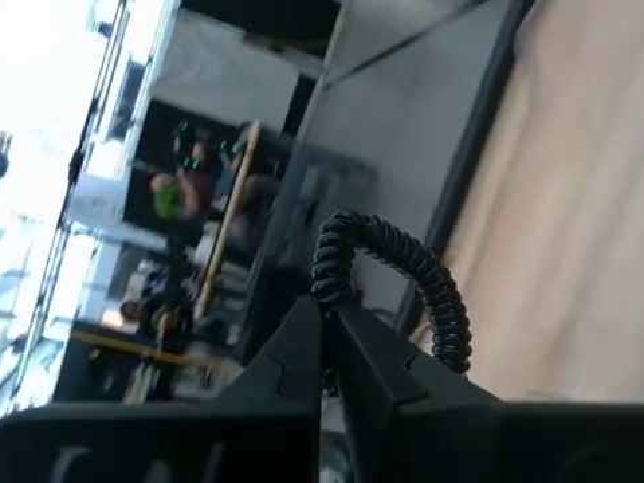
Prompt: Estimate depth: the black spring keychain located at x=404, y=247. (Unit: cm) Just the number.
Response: 11.2

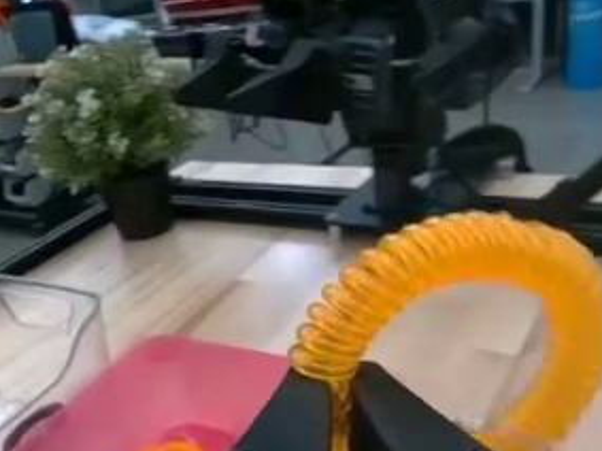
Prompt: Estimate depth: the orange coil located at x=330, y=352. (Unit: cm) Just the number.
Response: 9.9

